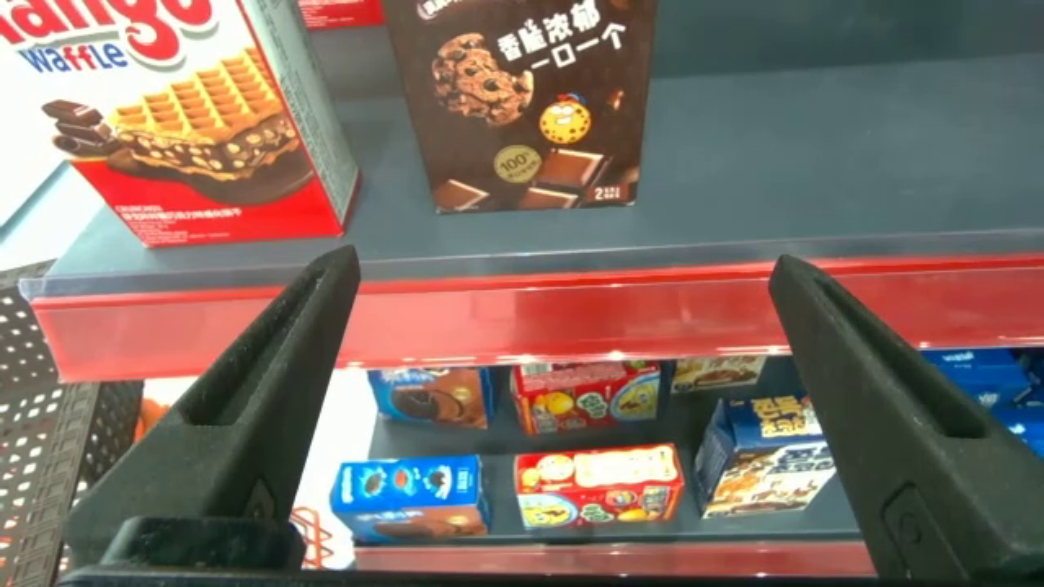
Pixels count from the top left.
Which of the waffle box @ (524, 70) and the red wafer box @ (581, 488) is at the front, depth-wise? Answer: the waffle box
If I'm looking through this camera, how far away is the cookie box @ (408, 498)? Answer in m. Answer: 0.479 m
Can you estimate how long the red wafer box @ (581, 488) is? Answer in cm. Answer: 15.0 cm
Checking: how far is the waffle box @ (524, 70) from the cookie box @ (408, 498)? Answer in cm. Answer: 40.3 cm
